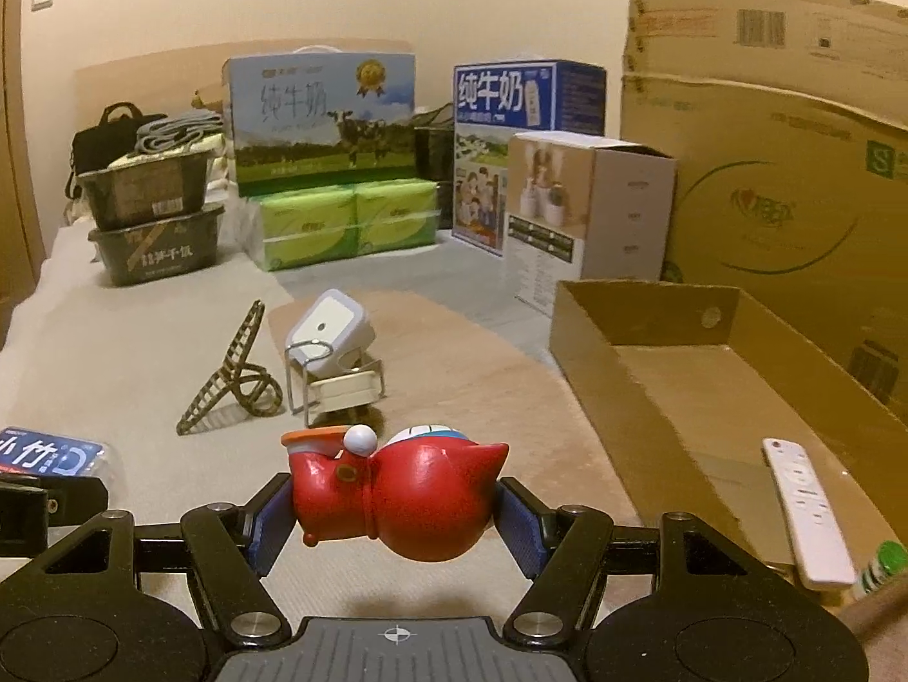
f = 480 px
Suppose the robot wants the cardboard tray at (681, 376) to leave its view as fast as possible. Should it rotate the camera right or left?
Left
Suppose the planner mirrors the frame horizontally. Which side, left or right, holds the cardboard tray at (681, 376)?
Left
